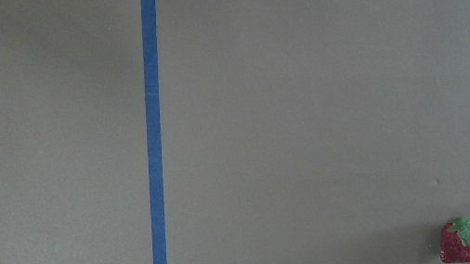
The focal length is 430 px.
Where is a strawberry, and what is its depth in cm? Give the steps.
Pixel: (465, 240)
Opposite edges: (464, 217), (464, 261)
Apparent span = 261 - 217 = 44 px
True span ~ 3.1 cm
Depth = focal length * true span / apparent span = 430 * 3.1 / 44 = 30.3 cm
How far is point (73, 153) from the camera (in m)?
0.302
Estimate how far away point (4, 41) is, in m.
0.289
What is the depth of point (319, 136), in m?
0.312
